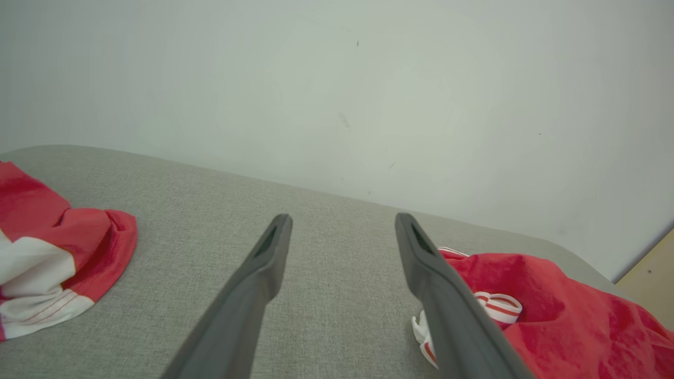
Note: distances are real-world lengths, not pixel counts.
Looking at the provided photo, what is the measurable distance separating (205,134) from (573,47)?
3.029ft

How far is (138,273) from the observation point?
200 millimetres

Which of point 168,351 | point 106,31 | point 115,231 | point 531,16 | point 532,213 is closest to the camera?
point 168,351

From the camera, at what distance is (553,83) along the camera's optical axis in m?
0.663

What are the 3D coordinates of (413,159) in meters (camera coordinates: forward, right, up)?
(0.706, 0.211, 0.060)

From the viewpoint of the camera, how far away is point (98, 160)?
1.106ft

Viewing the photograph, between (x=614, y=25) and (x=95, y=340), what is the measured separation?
1.089 meters

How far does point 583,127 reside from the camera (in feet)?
2.420

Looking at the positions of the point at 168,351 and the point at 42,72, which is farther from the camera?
the point at 42,72

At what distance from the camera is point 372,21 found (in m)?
0.544

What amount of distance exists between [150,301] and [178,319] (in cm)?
2.6

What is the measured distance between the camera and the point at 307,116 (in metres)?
0.616

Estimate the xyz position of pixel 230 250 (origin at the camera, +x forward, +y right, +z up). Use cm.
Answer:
(24.7, -9.7, -6.5)

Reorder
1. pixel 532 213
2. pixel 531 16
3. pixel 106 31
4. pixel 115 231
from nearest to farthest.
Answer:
pixel 115 231 → pixel 106 31 → pixel 531 16 → pixel 532 213

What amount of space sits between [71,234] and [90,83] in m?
0.546

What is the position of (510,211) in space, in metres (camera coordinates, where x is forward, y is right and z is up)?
(0.844, 0.571, -0.097)

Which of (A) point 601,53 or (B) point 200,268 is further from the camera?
(A) point 601,53

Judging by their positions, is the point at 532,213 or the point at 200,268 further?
the point at 532,213

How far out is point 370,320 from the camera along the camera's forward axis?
0.221 metres

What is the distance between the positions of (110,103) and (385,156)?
641 mm

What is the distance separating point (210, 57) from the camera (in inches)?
21.14

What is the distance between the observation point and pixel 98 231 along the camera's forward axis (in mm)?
191

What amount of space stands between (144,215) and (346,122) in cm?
46.9
